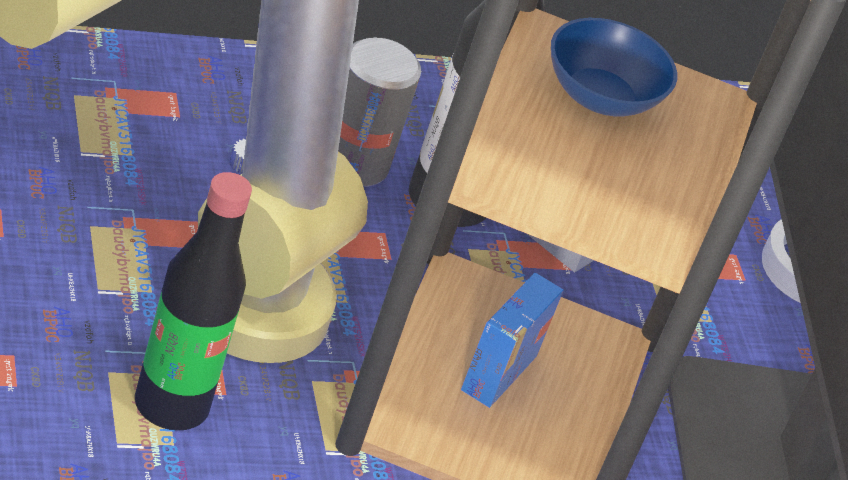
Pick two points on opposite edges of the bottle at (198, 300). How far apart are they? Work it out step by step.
Real span ≈ 5.9 cm
Opposite edges: (162, 290), (238, 311)
Apparent span = √((238 - 162)² + (311 - 290)²) = 79 px
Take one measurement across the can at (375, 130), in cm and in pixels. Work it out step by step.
Real span ≈ 13.0 cm
Opposite edges: (368, 185), (389, 40)
Apparent span = √((389 - 368)² + (185 - 40)²) = 147 px
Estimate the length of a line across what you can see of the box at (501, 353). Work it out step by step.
Real span ≈ 11.2 cm
Opposite edges: (475, 398), (547, 280)
Apparent span = √((547 - 475)² + (398 - 280)²) = 138 px
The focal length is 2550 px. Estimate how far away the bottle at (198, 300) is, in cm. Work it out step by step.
Depth = focal length × real span / apparent span = 2550 × 5.9 / 79 = 190.4 cm
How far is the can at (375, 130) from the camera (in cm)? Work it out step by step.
Depth = focal length × real span / apparent span = 2550 × 13.0 / 147 = 225.5 cm
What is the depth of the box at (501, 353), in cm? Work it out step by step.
Depth = focal length × real span / apparent span = 2550 × 11.2 / 138 = 207.0 cm
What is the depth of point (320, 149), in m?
1.948
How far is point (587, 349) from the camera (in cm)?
214.4
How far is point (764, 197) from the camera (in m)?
2.375
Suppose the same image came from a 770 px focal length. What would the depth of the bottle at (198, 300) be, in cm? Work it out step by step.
Depth = focal length × real span / apparent span = 770 × 5.9 / 79 = 57.5 cm
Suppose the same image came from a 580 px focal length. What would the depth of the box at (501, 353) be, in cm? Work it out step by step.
Depth = focal length × real span / apparent span = 580 × 11.2 / 138 = 47.1 cm
